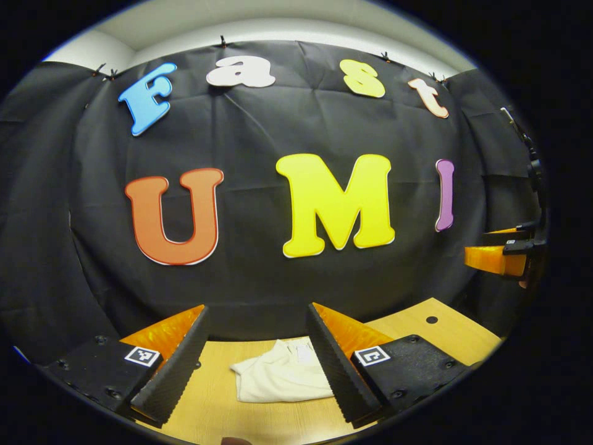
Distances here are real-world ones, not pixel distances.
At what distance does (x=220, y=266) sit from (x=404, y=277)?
438 mm

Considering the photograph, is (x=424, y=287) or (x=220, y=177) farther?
(x=424, y=287)

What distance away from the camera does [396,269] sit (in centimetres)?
43.0

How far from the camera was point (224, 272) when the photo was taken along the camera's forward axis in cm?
35.0

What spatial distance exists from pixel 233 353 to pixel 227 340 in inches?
1.63

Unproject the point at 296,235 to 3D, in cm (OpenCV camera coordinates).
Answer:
(0.1, 2.8, 36.6)

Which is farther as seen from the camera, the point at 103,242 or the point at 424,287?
the point at 424,287

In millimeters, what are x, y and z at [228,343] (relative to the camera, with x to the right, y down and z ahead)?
(-157, 347, 387)

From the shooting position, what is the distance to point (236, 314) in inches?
14.30

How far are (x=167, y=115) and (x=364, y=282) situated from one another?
2.041 ft

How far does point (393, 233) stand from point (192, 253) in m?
0.435

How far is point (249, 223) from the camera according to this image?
0.347 meters

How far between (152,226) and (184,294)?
177mm

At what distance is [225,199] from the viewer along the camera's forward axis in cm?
34.0

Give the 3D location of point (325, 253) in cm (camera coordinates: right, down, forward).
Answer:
(5.9, 6.9, 38.2)

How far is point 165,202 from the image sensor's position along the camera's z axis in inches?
12.92

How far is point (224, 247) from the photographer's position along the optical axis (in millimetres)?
347

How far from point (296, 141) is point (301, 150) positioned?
0.075ft

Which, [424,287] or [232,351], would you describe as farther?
[424,287]

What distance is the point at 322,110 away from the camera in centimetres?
36.0

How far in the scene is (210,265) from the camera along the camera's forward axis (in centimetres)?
34.6
